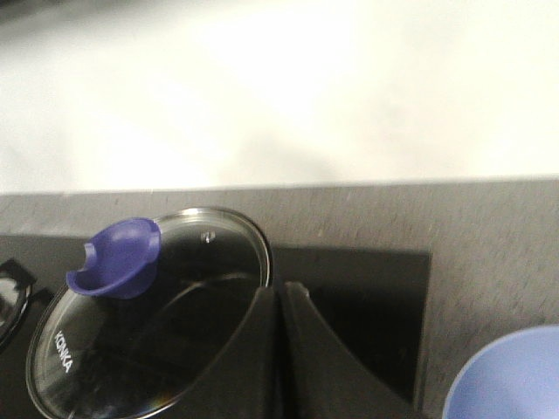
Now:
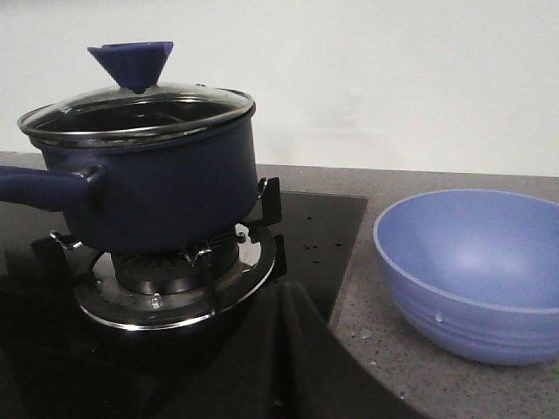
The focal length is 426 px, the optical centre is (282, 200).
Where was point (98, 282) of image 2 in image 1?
out of view
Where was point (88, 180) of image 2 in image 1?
out of view
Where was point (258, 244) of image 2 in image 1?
hidden
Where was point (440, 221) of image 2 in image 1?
[525, 364]
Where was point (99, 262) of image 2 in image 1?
hidden
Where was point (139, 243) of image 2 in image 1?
out of view
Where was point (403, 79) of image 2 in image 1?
[458, 83]
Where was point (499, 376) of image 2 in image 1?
out of view
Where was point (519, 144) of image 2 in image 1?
out of view
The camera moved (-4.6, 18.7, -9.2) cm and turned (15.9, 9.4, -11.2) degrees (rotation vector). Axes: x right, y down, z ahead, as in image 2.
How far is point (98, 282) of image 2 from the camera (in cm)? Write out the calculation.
Same point in image 1: out of view, so can't triangulate
Depth by eye ≈ 36.8 cm
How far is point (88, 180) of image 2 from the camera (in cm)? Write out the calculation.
Same point in image 1: out of view, so can't triangulate
Depth by eye ≈ 26.7 cm
